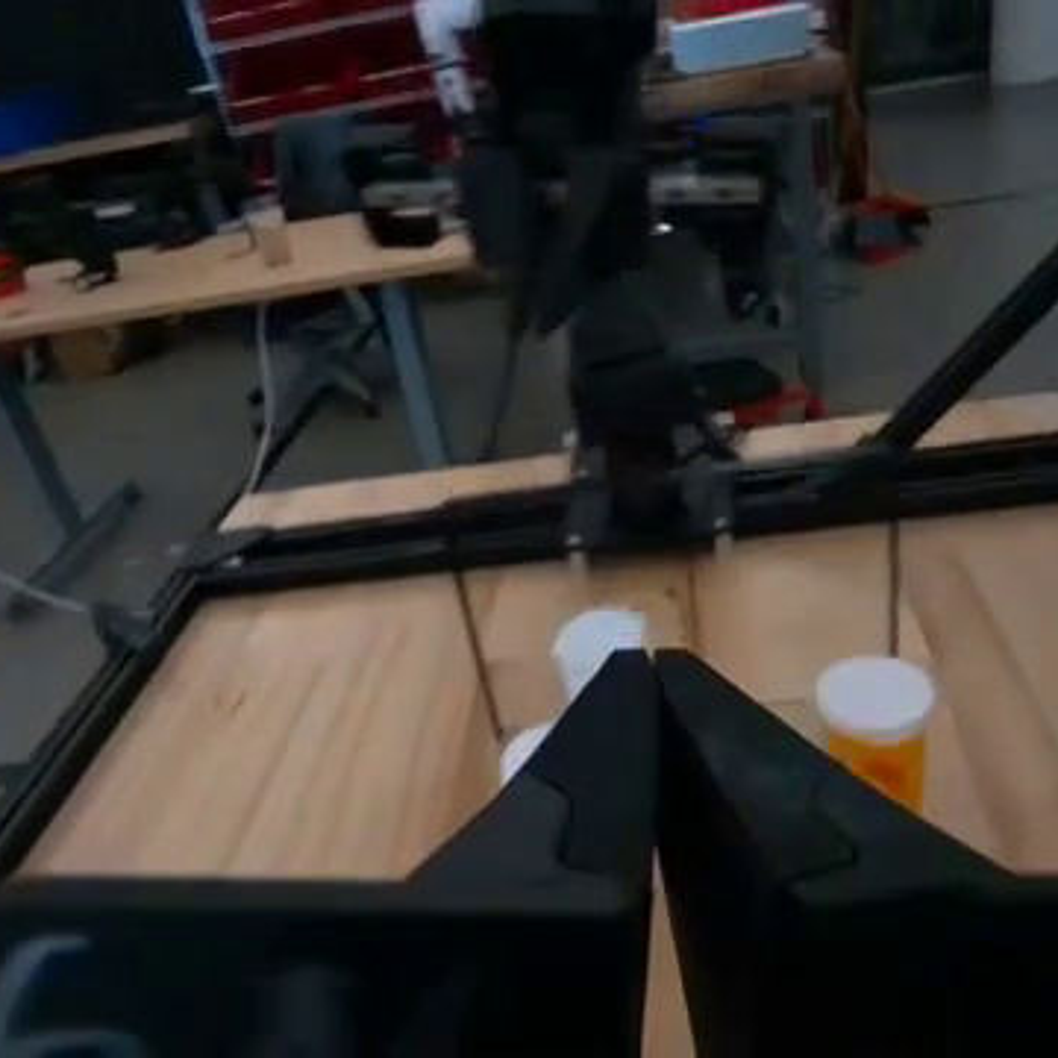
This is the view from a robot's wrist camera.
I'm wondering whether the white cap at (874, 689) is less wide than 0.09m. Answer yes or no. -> Yes
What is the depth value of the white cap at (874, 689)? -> Approximately 0.385m
